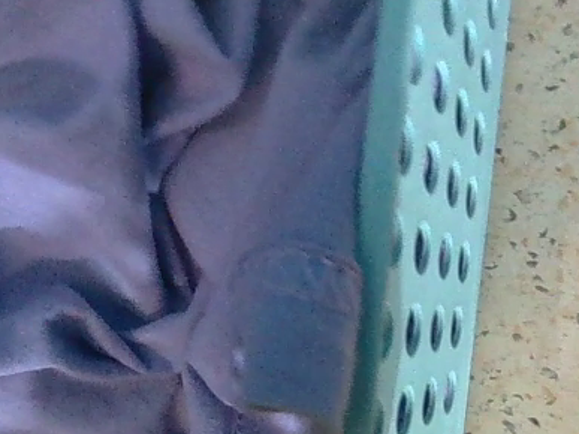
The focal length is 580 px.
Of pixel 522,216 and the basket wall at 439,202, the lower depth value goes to the basket wall at 439,202.
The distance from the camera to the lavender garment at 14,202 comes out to 123 millimetres.
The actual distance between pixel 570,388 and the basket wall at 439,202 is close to 65 millimetres.
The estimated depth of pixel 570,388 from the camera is 137 millimetres.
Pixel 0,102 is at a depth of 124 millimetres.
